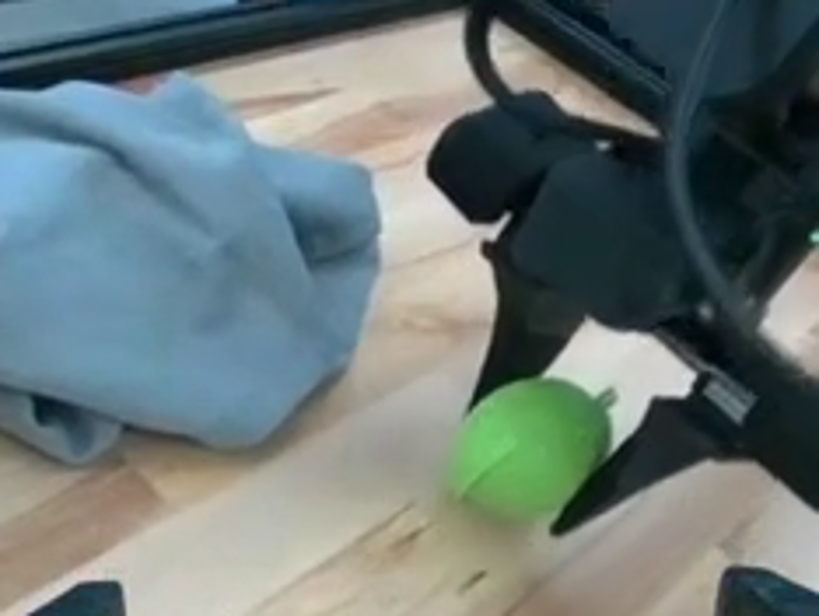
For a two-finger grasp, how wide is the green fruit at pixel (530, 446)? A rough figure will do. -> 5 cm.
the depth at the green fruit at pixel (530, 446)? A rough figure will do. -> 39 cm.
